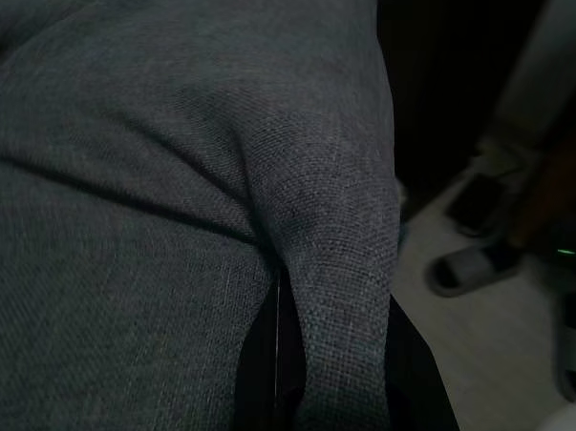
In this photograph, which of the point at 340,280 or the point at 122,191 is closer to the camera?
the point at 340,280

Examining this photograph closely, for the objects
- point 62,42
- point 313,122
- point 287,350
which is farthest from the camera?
point 62,42

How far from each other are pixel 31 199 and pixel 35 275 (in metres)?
0.026

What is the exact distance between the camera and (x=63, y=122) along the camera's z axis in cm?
11.9

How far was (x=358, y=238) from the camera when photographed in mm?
77

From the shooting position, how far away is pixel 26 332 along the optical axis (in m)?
0.085

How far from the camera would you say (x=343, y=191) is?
83mm

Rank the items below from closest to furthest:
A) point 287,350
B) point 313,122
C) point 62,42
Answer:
point 287,350 → point 313,122 → point 62,42

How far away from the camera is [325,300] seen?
0.232 ft

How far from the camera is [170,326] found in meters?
0.089

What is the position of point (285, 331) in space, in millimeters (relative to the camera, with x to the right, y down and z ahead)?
(-1, 22, 73)

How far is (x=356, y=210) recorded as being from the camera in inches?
3.18

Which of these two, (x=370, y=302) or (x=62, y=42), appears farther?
(x=62, y=42)

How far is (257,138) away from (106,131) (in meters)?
0.050

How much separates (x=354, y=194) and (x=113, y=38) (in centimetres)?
11.3

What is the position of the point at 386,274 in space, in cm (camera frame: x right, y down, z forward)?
(1.9, 1.1, 7.6)

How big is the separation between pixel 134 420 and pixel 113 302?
0.086ft

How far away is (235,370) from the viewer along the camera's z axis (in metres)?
0.087

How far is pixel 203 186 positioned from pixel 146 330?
42 millimetres

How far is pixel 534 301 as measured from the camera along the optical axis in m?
0.902

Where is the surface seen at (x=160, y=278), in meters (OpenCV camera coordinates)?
(-0.032, 0.016, 0.097)

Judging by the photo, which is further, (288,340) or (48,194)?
(48,194)
